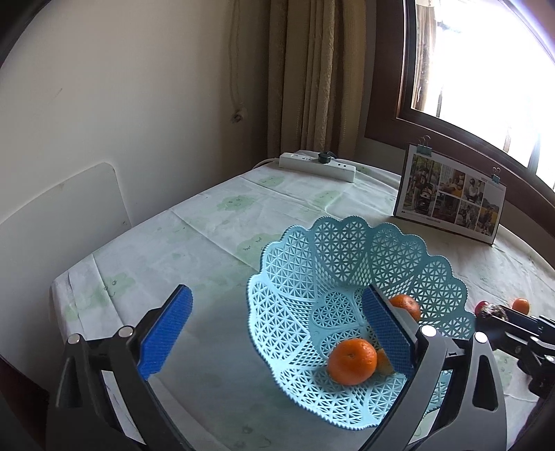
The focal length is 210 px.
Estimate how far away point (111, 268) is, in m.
0.21
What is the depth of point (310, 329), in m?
0.18
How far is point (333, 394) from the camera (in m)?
0.11
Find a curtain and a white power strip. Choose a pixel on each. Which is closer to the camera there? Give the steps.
Curtain: at (312, 76), depth ≈ 60.1 cm
White power strip: at (317, 167), depth ≈ 47.8 cm
Depths: 47.8 < 60.1
Closer to the camera: white power strip
